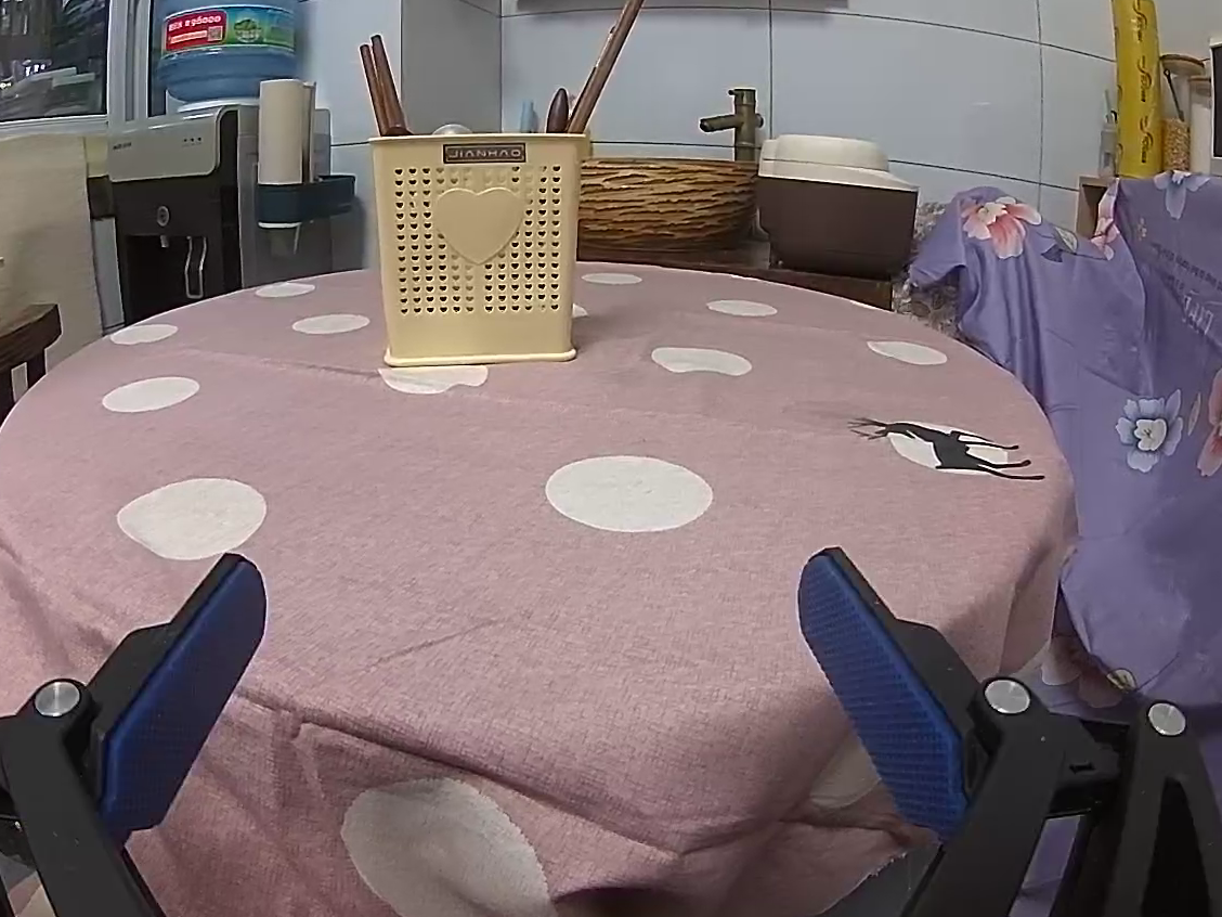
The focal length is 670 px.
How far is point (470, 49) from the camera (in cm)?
125.7
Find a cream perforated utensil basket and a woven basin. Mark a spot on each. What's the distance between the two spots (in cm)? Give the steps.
Cream perforated utensil basket: at (478, 217), depth ≈ 42.4 cm
Woven basin: at (635, 203), depth ≈ 94.7 cm
Gap in the image plane ≈ 23.4 cm
Depth gap = 94.7 - 42.4 = 52.3 cm
Distance = √(gap in the image plane² + depth gap²) = √(23.4² + 52.3²) = 57.3 cm
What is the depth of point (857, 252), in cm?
80.1
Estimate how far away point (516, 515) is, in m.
0.261
